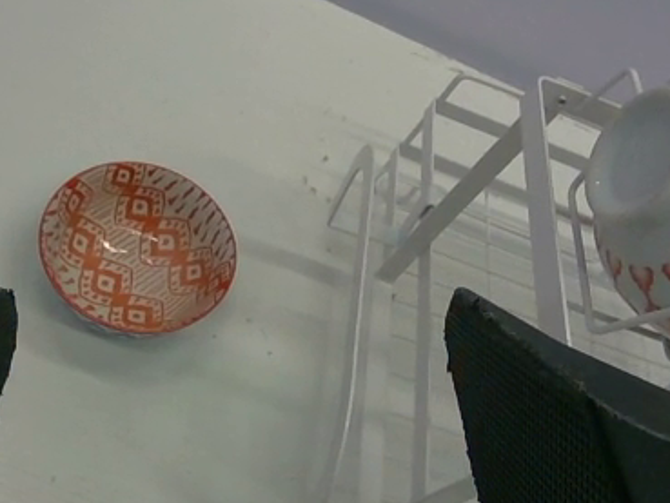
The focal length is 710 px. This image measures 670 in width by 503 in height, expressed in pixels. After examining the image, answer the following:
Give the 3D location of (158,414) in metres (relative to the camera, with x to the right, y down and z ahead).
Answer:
(-0.106, 0.097, 0.418)

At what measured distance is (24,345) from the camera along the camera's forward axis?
1.327 ft

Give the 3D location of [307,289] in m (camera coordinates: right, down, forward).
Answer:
(-0.020, 0.027, 0.510)

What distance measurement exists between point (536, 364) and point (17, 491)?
0.343 m

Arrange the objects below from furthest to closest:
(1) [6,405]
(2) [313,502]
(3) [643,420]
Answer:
(2) [313,502]
(1) [6,405]
(3) [643,420]

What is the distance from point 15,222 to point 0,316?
33.8 centimetres

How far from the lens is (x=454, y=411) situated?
19.83 inches

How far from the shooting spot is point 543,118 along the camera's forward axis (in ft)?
1.006

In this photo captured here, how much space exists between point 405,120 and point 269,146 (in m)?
0.146

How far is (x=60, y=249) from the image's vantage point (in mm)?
417

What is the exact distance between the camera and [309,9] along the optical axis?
0.681 m

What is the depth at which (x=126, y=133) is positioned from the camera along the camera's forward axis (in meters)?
0.515

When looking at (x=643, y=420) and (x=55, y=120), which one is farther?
(x=55, y=120)

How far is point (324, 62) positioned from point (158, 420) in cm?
37.0

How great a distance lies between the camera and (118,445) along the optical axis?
40.0cm

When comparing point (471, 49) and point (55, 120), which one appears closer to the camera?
point (55, 120)

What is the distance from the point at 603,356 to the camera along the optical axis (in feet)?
1.893

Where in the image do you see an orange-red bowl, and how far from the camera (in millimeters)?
(138, 247), 458 millimeters
